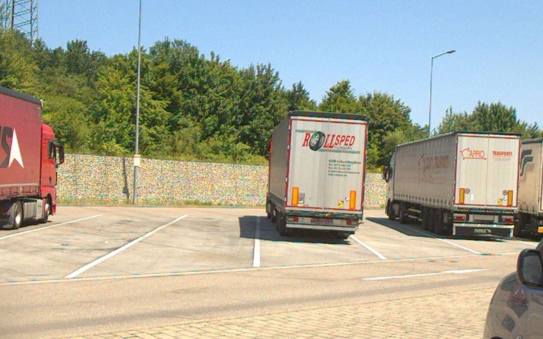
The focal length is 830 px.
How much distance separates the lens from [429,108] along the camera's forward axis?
69280mm

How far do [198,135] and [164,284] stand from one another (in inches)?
1674

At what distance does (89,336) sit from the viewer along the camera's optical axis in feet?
25.5

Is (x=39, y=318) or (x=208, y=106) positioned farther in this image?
(x=208, y=106)

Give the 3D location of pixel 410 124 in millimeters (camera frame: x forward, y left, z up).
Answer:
(74450, -12398, 3785)

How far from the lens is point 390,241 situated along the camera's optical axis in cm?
2907

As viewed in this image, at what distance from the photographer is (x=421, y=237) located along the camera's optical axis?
3212cm

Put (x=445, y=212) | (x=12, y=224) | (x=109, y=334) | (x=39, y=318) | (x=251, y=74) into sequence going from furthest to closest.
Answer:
(x=251, y=74), (x=445, y=212), (x=12, y=224), (x=39, y=318), (x=109, y=334)

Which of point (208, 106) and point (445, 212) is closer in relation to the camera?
point (445, 212)

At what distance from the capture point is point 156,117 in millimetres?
53157

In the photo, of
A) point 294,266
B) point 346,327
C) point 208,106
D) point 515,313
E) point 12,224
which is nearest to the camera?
point 515,313

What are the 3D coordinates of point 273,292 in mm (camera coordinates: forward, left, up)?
(13390, -26, -1890)

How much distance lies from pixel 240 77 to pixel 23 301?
51456 millimetres

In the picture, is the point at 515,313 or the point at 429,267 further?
the point at 429,267

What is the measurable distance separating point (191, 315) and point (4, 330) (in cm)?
244

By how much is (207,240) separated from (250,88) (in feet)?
119

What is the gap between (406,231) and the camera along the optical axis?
35.3m

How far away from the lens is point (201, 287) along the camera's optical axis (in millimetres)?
14061

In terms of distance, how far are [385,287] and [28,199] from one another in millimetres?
17585

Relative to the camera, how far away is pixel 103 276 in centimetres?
1601

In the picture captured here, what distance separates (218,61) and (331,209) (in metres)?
34.2

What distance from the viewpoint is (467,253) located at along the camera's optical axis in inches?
1006

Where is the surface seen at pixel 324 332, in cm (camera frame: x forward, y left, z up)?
(869, -56, -163)
